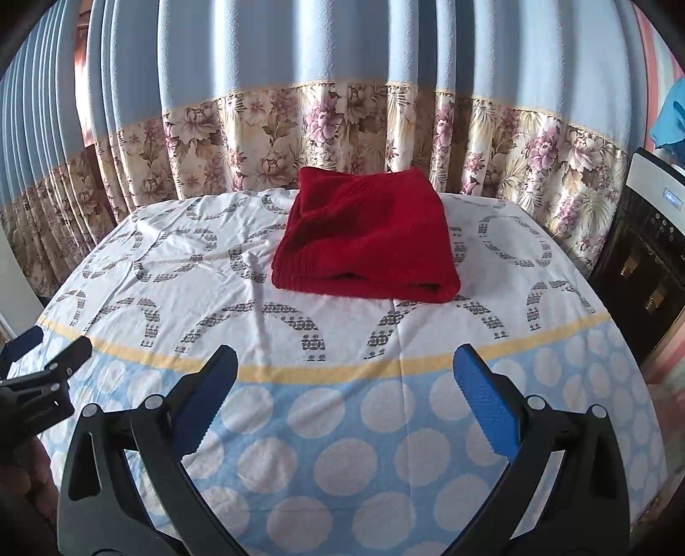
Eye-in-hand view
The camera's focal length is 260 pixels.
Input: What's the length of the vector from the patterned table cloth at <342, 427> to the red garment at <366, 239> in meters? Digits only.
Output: 0.193
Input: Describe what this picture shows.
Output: A folded red cloth item lies on a patterned sheet in front of blue and floral curtains, with open black gripper fingers in the foreground.
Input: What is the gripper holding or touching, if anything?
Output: Nothing; it is open and empty.
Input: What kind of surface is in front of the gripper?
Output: It is a flat surface covered with a patterned cloth that has white and blue areas.
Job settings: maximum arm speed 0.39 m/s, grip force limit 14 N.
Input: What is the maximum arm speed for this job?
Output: 0.39 m/s
